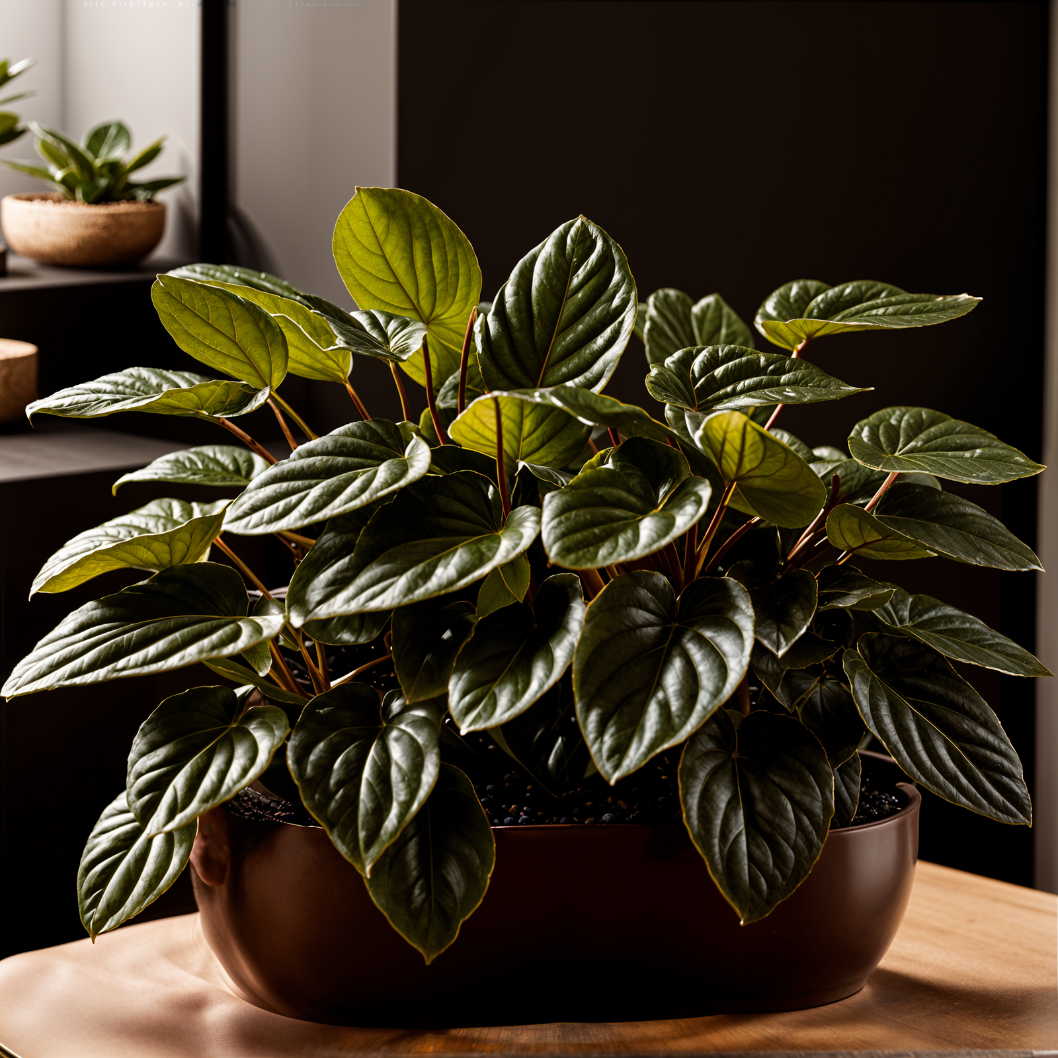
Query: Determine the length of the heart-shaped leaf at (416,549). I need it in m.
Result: 0.113 meters.
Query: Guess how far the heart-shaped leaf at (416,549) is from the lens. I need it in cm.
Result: 78.7 centimeters.
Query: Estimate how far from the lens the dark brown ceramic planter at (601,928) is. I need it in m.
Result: 0.836 meters.
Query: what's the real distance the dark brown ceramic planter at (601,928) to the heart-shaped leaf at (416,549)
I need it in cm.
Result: 19.6 centimeters.
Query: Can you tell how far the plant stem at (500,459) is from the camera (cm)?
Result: 81.7 centimeters.
